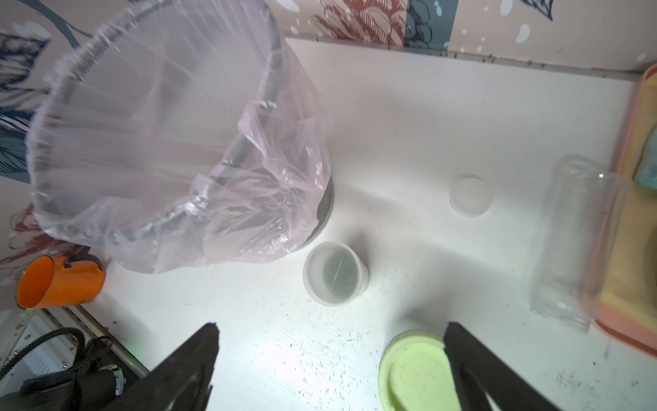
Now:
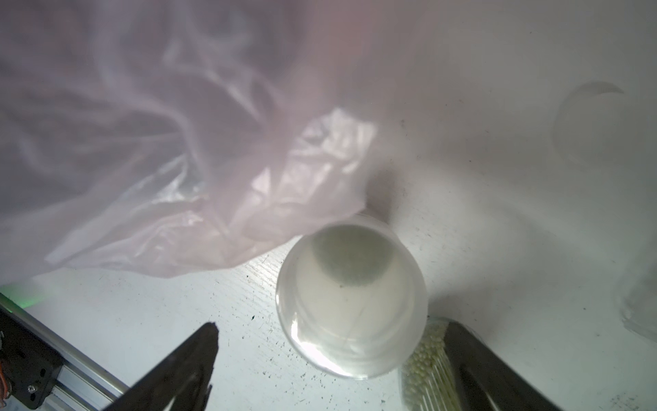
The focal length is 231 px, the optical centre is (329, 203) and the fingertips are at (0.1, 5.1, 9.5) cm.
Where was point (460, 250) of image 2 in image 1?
[416, 277]
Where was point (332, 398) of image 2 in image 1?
[350, 408]
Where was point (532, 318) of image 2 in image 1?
[475, 317]
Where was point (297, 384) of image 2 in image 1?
[323, 399]
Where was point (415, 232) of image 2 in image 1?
[386, 268]
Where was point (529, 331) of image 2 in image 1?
[476, 328]
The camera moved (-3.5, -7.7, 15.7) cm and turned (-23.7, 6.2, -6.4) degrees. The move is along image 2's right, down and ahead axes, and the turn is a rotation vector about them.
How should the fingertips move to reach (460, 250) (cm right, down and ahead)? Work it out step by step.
Same point in image 1: (416, 277)
Lens distortion: small
Corrected for the turn = (416, 277) rotated by (23.7, -6.2, 6.4) degrees = (382, 185)
Parallax in x = 382 - 460 = -78 px
Pixels from centre = 382 - 329 = 53 px
Depth = (focal length * move right - pixels from centre * move ahead) / parallax = (231 * (-3.5) - 53 * 15.7) / (-78) = (-808.5 - 832.1) / (-78) = -1640.6 / (-78) = 21.0 cm
Right of the camera: about 11.9 cm
Down from the camera: about 4.1 cm
From the fingertips = (right, down, depth) - fingertips = (11.9, 4.1, 21.0) - (0.1, 5.1, 9.5) = (11.8, -1.0, 11.5) cm
Would the fingertips close on that exact spot? no
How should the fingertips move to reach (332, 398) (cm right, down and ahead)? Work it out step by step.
Same point in image 1: (350, 408)
Lens distortion: small
Corrected for the turn = (350, 408) rotated by (23.7, -6.2, 6.4) degrees = (309, 277)
Parallax in y = 277 - 398 = -121 px
Pixels from centre = 277 - 203 = 74 px
Depth = (focal length * move down - pixels from centre * move ahead) / parallax = (231 * (-7.7) - 74 * 15.7) / (-121) = (-1778.7 - 1161.8) / (-121) = -2940.5 / (-121) = 24.3 cm
Right of the camera: about 0.3 cm
Down from the camera: about 19.2 cm
From the fingertips = (right, down, depth) - fingertips = (0.3, 19.2, 24.3) - (0.1, 5.1, 9.5) = (0.2, 14.1, 14.8) cm
Would the fingertips close on that exact spot? no
